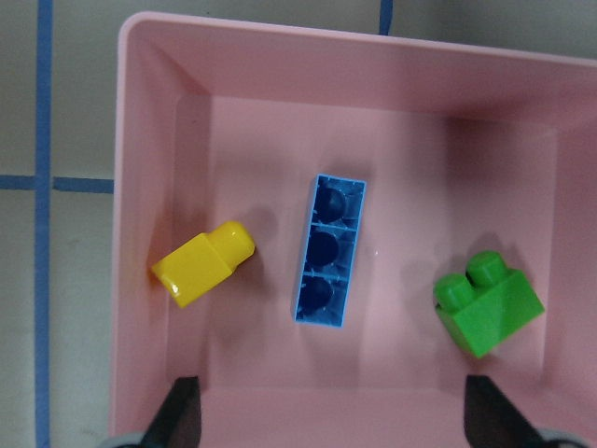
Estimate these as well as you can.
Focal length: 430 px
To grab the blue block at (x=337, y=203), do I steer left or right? right
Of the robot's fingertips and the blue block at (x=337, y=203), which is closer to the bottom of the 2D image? the robot's fingertips
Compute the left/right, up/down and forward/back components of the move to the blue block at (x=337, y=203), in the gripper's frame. 11mm right, then 58mm up, then 137mm forward
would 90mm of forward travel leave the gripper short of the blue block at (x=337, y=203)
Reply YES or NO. YES
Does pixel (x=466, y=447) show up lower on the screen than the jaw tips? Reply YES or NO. YES
